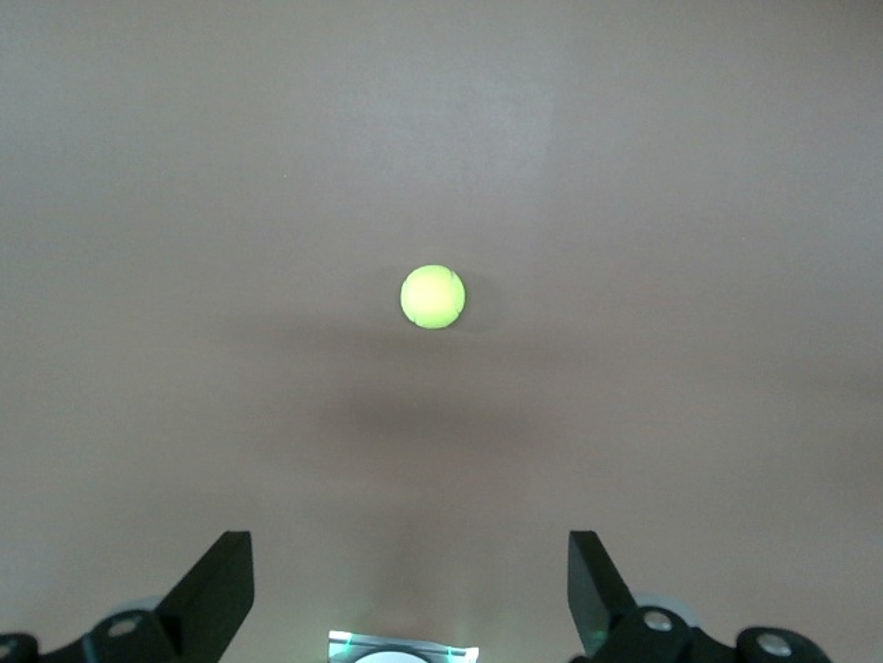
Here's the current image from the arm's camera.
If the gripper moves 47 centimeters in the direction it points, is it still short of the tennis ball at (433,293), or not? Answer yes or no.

No

